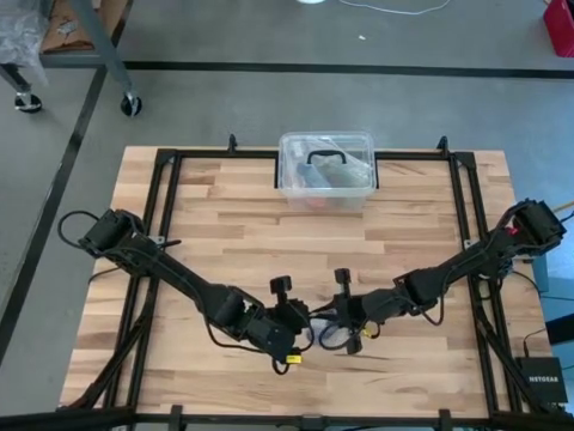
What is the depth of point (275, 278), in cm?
83.6
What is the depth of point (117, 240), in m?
0.69
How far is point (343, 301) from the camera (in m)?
0.77
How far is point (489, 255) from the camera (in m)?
0.68
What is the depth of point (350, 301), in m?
0.77
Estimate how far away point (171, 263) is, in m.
0.67
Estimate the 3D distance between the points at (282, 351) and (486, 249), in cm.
41.2
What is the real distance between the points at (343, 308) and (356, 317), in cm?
3.5
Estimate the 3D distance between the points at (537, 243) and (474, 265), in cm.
11.5
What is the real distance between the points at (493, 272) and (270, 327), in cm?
54.5
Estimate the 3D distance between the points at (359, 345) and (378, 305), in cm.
14.4
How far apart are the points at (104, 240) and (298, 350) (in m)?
0.43
